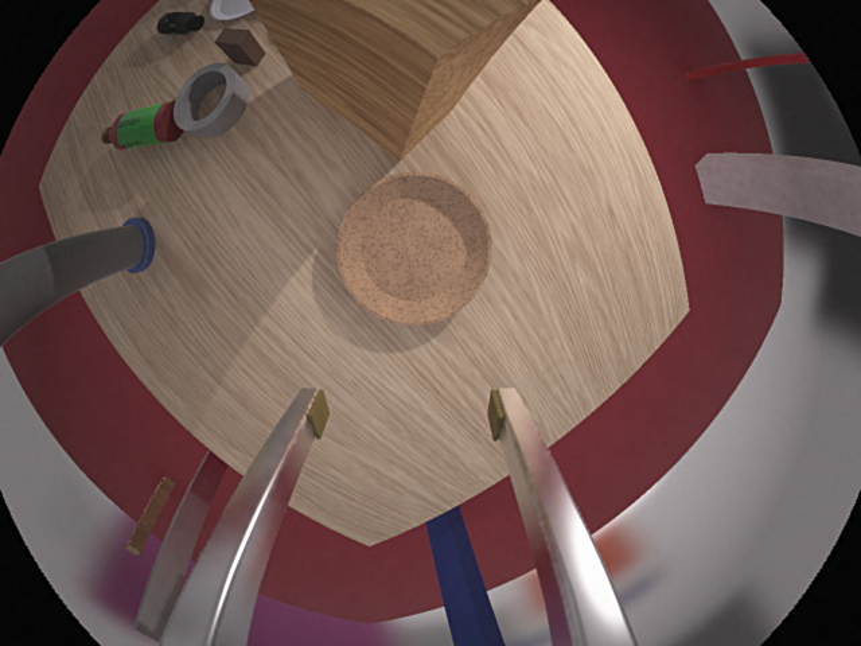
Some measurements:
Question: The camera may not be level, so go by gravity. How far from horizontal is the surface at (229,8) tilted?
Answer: Approximately 2°

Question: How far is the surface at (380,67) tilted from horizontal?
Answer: Approximately 90°

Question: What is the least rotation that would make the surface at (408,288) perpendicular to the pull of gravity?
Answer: Approximately 0°

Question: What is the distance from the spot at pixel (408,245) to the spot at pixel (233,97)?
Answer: Approximately 12.5 in

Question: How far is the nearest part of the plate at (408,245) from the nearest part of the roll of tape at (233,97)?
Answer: Approximately 8.7 in

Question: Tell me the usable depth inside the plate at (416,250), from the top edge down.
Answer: Approximately 0.7 in

